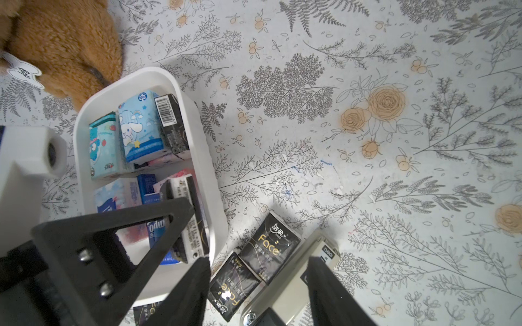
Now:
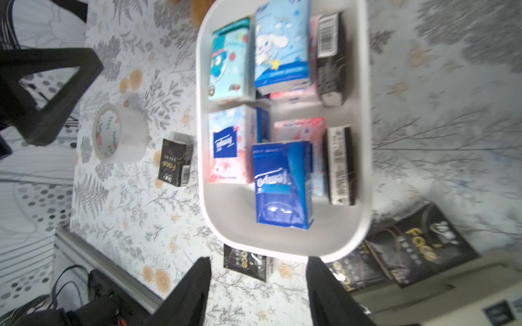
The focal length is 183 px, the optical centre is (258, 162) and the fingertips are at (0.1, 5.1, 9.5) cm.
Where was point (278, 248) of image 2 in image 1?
[160, 292]
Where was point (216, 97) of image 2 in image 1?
[96, 176]
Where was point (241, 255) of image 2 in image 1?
[149, 310]
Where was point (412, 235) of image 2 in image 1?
[262, 240]
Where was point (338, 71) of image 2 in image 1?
[183, 134]
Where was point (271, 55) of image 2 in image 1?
[132, 138]
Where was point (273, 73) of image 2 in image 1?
[137, 150]
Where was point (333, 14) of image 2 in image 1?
[165, 95]
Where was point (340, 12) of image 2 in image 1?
[169, 94]
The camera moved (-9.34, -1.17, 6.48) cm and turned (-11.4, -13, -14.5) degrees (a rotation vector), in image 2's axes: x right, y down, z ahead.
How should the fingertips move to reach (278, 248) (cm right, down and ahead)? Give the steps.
Match in image 1: (160, 292)
Lens distortion: small
Without the rotation = (160, 292) rotated by (11.4, 13, 14.5) degrees = (195, 217)
Shift in x = 195 - 278 = -83 px
Pixels from centre = 195 - 258 = -63 px
Depth = (focal length × move right - pixels from centre × move ahead) / shift = (183 × (-9.34) - (-63) × 6.48) / (-83) = (-1709.22 - (-408.24)) / (-83) = -1300.98 / (-83) = 15.7 cm
Right of the camera ≈ 1.7 cm
Down from the camera ≈ 6.8 cm
From the fingertips = (right, down, depth) - fingertips = (1.7, 6.8, 15.7) - (0.1, 5.1, 9.5) = (1.6, 1.7, 6.2) cm
Between the fingers? no
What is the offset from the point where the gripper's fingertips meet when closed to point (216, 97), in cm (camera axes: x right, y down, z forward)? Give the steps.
Match in image 1: (96, 176)
Lens distortion: small
Without the rotation = (96, 176) rotated by (11.4, 13, 14.5) degrees = (161, 109)
Shift in x = 161 - 216 = -55 px
Pixels from centre = 161 - 258 = -97 px
Depth = (focal length × move right - pixels from centre × move ahead) / shift = (183 × (-9.34) - (-97) × 6.48) / (-55) = (-1709.22 - (-628.56)) / (-55) = -1080.66 / (-55) = 19.6 cm
Right of the camera ≈ -4.5 cm
Down from the camera ≈ -6.5 cm
From the fingertips = (right, down, depth) - fingertips = (-4.5, -6.5, 19.6) - (0.1, 5.1, 9.5) = (-4.6, -11.6, 10.1) cm
Between the fingers? no
